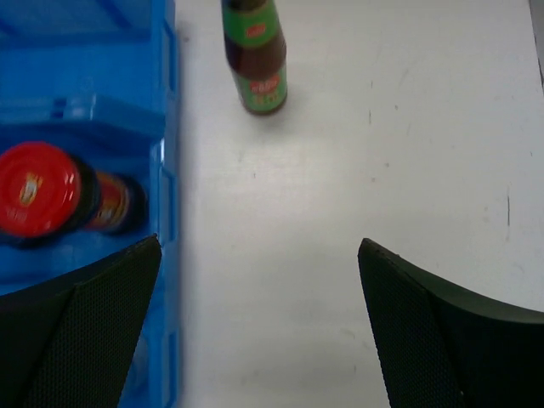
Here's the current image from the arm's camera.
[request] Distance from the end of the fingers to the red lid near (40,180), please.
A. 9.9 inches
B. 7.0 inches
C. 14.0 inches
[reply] B.
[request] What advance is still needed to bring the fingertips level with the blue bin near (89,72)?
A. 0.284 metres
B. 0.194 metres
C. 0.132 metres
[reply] A.
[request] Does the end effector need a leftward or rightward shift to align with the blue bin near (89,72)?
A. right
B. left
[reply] B.
